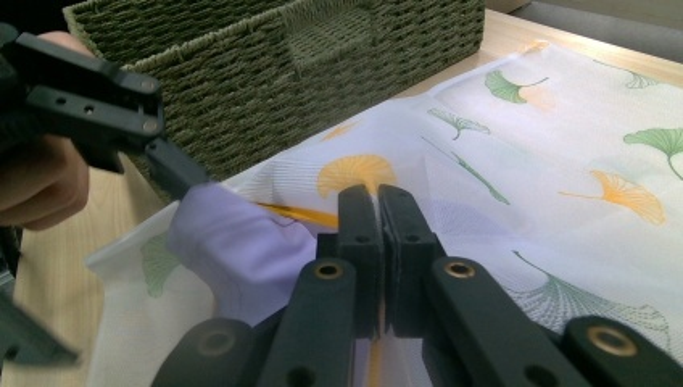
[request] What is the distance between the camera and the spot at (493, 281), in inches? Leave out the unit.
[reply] 2.6
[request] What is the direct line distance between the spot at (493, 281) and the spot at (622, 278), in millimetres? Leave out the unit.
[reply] 194
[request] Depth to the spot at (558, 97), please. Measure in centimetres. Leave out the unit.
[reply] 32.0
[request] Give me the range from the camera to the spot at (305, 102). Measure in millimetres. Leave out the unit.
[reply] 315
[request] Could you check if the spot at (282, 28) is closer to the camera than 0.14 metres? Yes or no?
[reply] No
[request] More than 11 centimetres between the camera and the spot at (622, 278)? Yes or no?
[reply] Yes
